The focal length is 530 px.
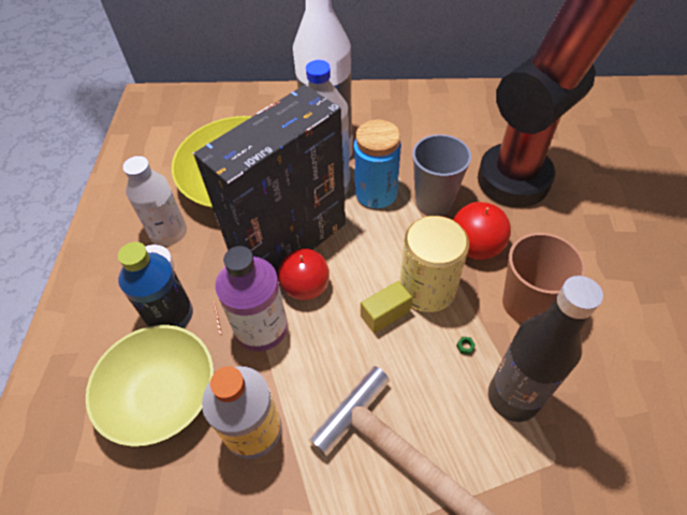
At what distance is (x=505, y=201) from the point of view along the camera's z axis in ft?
2.485

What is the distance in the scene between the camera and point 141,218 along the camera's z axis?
2.296 feet

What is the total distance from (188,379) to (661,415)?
21.36 inches

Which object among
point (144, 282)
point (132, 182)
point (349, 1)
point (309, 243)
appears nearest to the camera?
point (144, 282)

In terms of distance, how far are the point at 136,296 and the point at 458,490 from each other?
1.311ft

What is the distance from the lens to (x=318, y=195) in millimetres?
659

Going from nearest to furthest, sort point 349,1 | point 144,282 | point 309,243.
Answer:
point 144,282, point 309,243, point 349,1

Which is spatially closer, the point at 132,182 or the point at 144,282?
the point at 144,282

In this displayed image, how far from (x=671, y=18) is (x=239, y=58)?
0.758 metres

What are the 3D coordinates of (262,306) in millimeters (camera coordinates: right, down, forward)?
(-88, 53, 568)

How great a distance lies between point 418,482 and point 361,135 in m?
0.423

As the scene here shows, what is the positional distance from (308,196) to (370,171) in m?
0.108

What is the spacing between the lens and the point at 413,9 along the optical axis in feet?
2.925

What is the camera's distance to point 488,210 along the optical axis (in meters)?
0.673

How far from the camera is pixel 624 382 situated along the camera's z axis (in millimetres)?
611

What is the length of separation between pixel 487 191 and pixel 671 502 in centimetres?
43.5

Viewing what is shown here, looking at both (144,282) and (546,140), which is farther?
(546,140)

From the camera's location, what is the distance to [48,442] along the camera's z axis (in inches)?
23.25

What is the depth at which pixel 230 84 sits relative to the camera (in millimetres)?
952

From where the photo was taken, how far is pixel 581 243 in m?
0.726

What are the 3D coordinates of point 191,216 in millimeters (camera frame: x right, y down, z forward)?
(-224, -61, 775)

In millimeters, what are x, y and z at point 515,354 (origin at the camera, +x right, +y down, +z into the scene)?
(163, 92, 498)

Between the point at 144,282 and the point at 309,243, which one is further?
the point at 309,243
